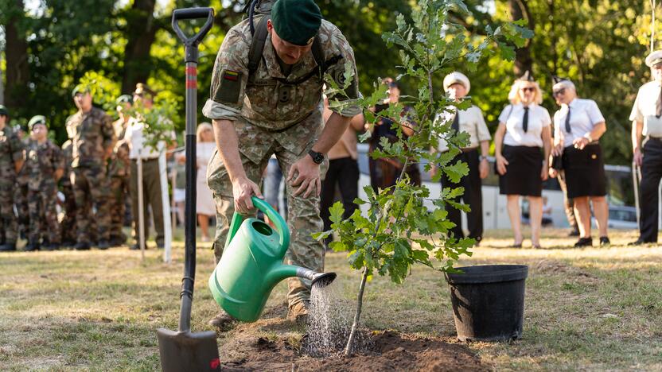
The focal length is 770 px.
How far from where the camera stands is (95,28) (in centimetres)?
1814

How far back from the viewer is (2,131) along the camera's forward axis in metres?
11.7

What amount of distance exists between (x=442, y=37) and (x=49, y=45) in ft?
66.2

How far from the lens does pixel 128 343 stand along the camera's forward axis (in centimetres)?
448

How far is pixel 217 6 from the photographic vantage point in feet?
73.0

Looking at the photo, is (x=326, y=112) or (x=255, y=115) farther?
(x=326, y=112)

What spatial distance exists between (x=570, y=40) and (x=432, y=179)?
21191mm

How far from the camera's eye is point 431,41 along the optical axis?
148 inches

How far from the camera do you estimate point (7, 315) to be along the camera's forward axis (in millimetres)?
5359

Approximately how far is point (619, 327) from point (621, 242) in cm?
499

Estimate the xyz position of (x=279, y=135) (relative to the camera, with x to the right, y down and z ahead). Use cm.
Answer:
(-32, -31, 475)

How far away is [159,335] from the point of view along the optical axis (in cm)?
344

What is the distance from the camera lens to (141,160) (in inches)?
374

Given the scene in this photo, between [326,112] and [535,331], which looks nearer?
[535,331]

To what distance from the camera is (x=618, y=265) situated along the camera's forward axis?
6406 mm

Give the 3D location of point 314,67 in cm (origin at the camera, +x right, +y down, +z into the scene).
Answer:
(-9, -67, 434)

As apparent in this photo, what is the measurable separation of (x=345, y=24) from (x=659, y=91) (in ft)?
43.8

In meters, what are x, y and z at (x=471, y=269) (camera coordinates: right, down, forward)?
(0.76, 0.45, 4.19)

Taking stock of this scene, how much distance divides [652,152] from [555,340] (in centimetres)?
483

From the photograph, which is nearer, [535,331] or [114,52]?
[535,331]

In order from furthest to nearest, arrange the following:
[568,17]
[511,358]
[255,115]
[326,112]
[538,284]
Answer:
[568,17] → [326,112] → [538,284] → [255,115] → [511,358]

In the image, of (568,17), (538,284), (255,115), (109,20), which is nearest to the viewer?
(255,115)

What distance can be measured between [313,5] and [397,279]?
1417 mm
